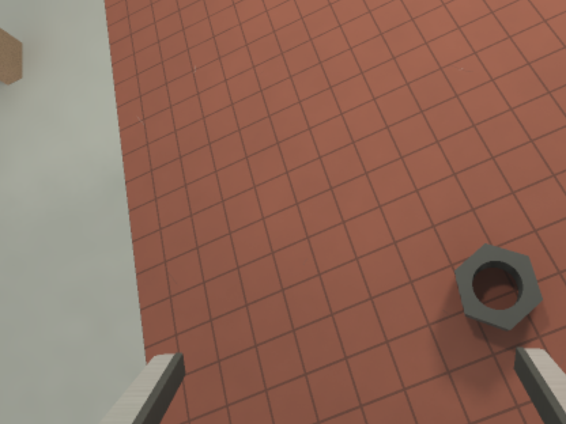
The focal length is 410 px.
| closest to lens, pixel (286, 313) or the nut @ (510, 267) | the nut @ (510, 267) |
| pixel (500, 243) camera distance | 0.22m |
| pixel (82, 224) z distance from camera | 1.37m |
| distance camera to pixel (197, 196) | 0.32m |
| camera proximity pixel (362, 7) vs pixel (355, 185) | pixel (355, 185) |
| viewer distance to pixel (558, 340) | 0.20m |
